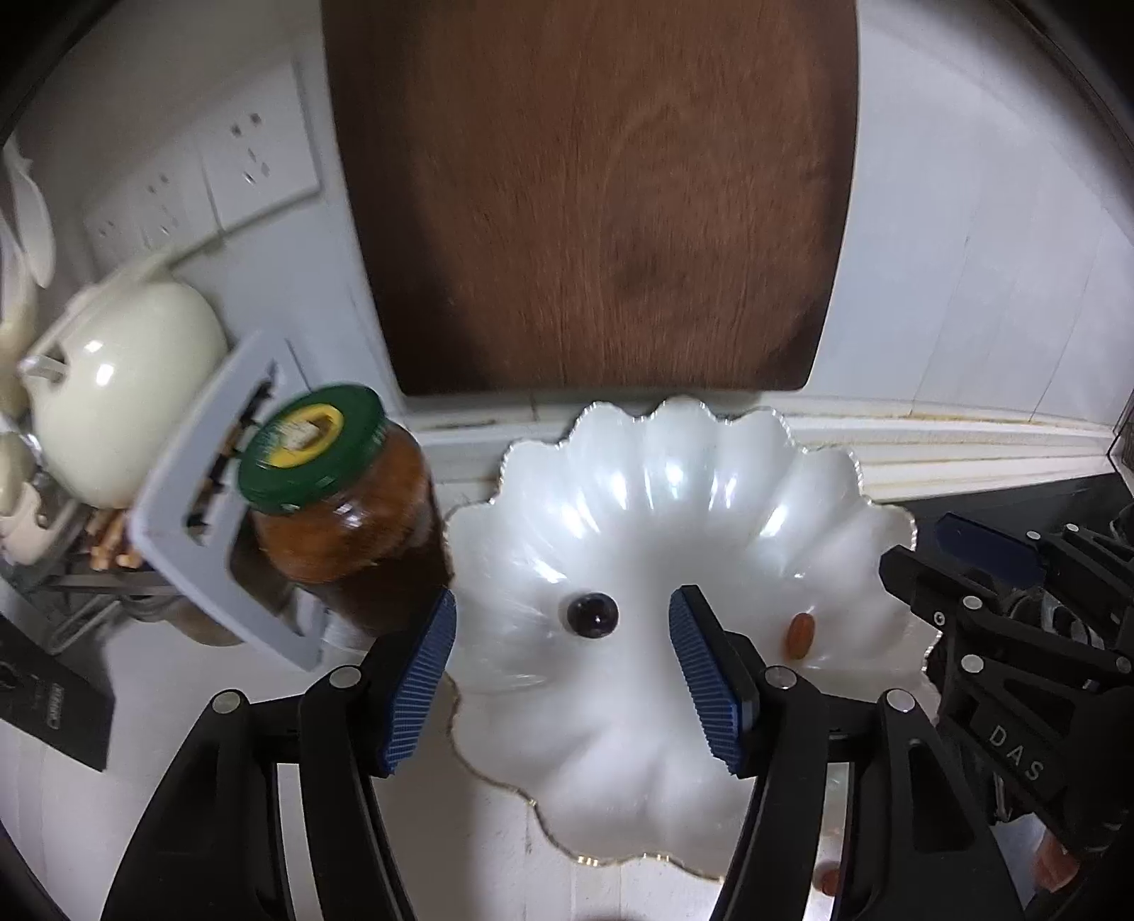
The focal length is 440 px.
Moving the green-lidded jar over to the dark round fruit at pixel column 592, row 615 requires a horizontal shift in the frame to the right.
From the camera's view, relative to the green-lidded jar, the white scalloped bowl at pixel column 660, row 773 is on the right.
In the image, the green-lidded jar is, relative to the brown wooden cutting board at pixel column 596, row 199, on the left.
From the grey rack at pixel column 206, row 525, the spot where the white scalloped bowl at pixel column 660, row 773 is lies, in the camera's frame, 23cm to the right, 13cm down and 2cm forward.
